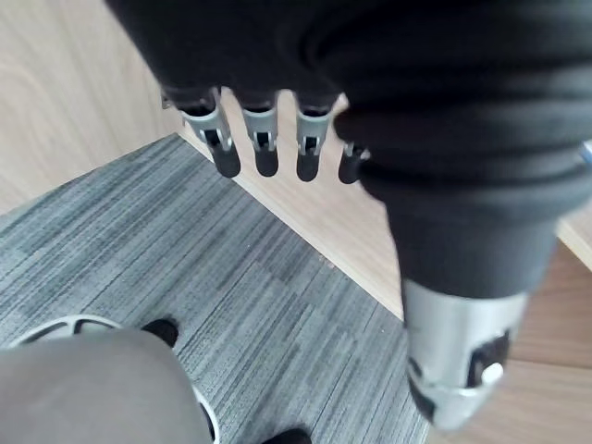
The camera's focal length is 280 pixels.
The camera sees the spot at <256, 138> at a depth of 13.9 cm.
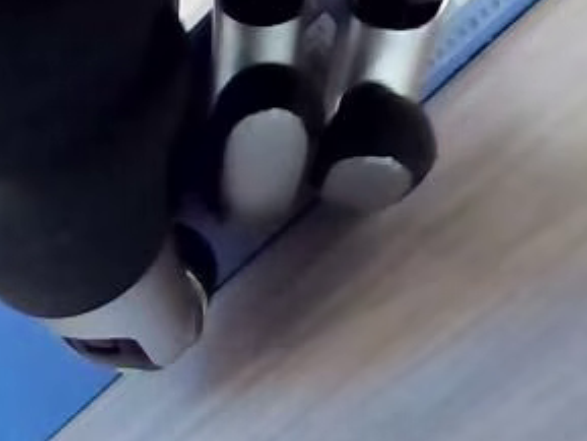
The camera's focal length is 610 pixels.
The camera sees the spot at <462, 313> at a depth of 9.9 cm.
